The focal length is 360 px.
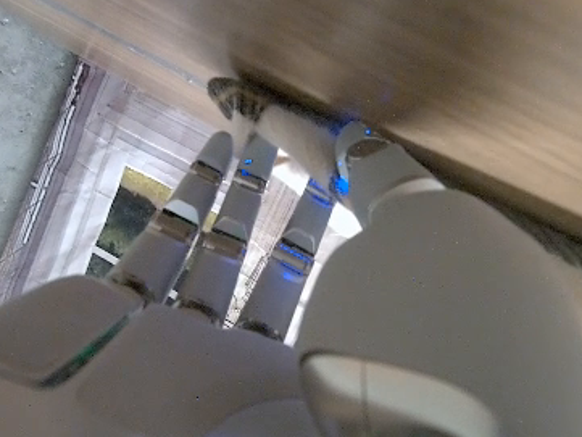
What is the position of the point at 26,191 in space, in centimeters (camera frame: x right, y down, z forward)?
(-42.4, -3.9, 57.0)

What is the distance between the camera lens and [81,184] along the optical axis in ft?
1.756

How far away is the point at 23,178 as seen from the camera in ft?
1.834

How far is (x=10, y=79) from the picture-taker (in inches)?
18.70

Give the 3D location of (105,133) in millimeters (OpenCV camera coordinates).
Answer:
(-276, -116, 537)

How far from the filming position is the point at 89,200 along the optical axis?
20.88 inches

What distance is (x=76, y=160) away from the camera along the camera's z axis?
21.38 inches

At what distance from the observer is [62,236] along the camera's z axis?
0.531m

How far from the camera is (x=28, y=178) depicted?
0.566 meters

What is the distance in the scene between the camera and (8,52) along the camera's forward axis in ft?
1.506

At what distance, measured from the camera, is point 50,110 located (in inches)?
21.69
